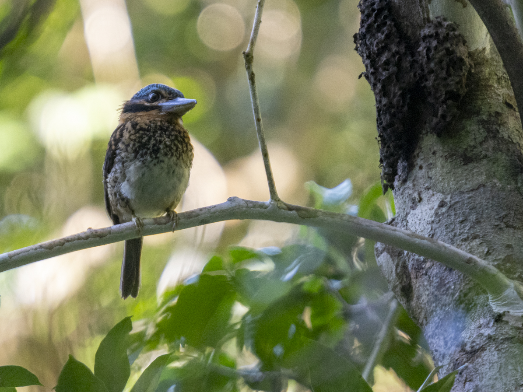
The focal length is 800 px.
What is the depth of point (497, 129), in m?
0.727
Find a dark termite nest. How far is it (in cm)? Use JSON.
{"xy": [408, 80], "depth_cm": 74.9}
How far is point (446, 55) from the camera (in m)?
0.731
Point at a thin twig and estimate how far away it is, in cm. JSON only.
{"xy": [380, 341], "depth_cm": 79.5}
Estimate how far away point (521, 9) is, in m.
0.829
